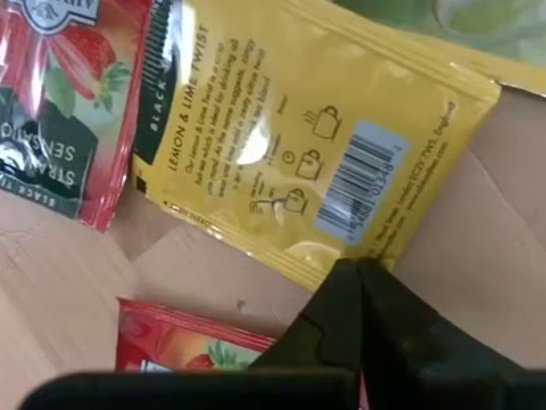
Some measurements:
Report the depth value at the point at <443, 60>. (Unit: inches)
about 3.1 in
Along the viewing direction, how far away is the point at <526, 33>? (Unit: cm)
about 7.9 cm
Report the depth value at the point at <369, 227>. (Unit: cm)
about 9.3 cm
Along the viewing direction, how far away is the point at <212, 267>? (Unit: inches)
about 4.2 in
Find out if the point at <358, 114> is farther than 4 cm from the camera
yes
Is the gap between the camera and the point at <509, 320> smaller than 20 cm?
yes
